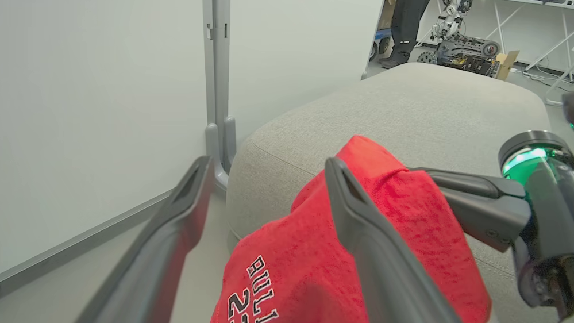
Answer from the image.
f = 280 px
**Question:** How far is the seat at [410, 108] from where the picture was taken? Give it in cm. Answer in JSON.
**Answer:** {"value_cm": 68.1}

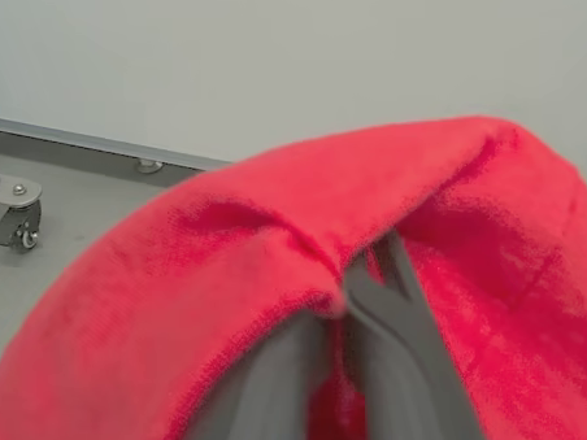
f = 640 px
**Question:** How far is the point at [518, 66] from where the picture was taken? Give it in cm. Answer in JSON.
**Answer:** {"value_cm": 62.6}

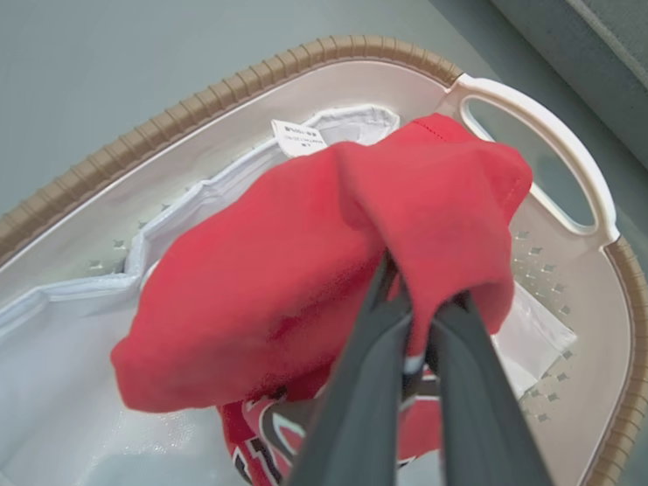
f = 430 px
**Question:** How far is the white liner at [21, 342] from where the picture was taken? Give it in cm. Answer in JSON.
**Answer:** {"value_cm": 18.4}

